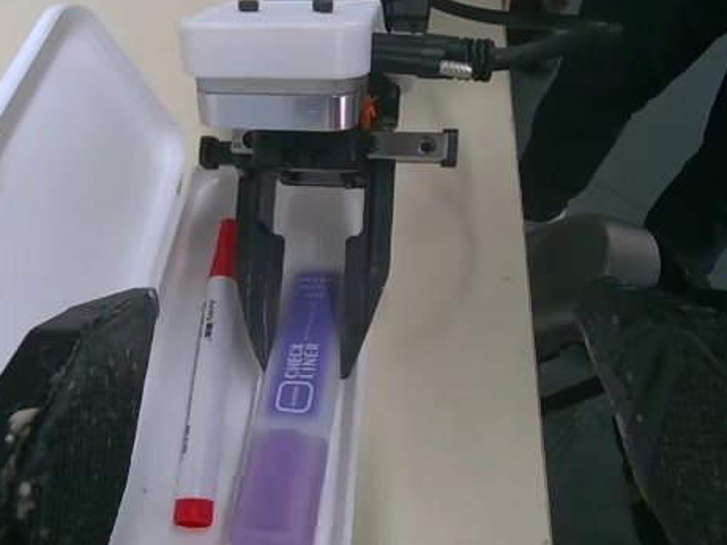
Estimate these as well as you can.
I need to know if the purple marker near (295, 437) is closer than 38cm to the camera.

Yes

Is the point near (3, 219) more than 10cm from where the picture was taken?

Yes

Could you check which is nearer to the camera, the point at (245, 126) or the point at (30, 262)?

The point at (245, 126)

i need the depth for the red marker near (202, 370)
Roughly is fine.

24cm

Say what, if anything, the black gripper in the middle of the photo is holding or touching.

Its fingers are on either side of the purple highlighter, though it isn't clear whether they are gripping it.

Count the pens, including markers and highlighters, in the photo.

There are two pens.

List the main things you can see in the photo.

There is a robot gripper, a white and red marker, a purple highlighter, white trays, a pale tabletop, a black cable and part of a person's legs.

